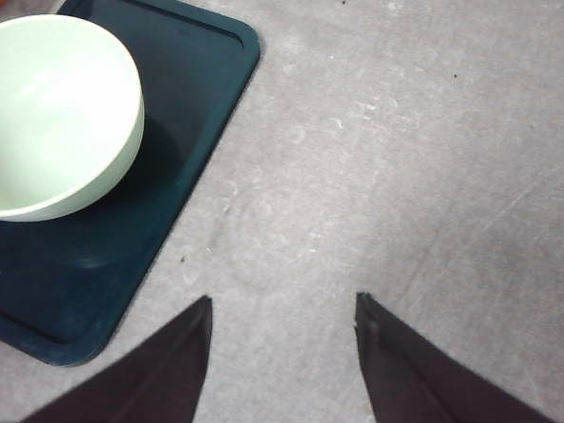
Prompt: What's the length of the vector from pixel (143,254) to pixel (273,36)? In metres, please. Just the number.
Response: 0.192

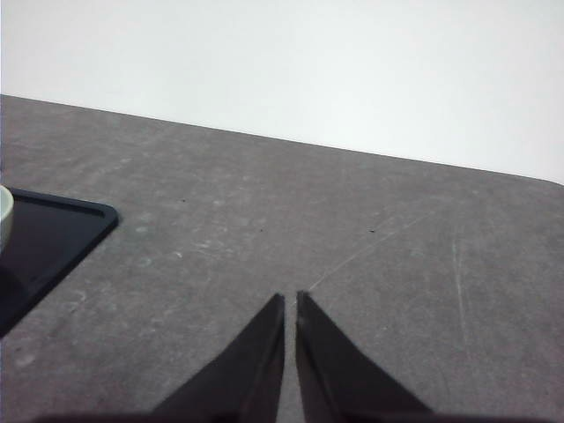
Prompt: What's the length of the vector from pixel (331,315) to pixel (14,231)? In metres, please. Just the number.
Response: 0.300

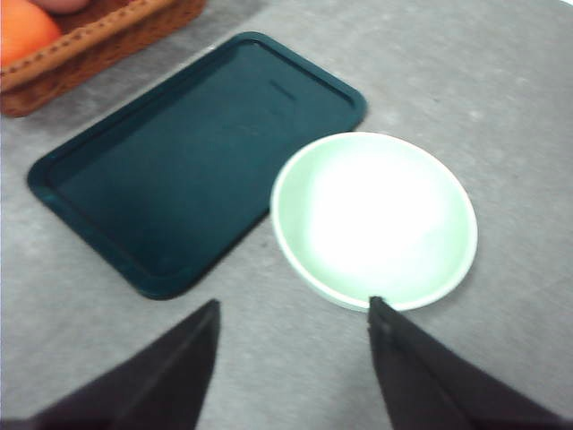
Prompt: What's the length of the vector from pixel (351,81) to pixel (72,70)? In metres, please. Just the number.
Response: 0.256

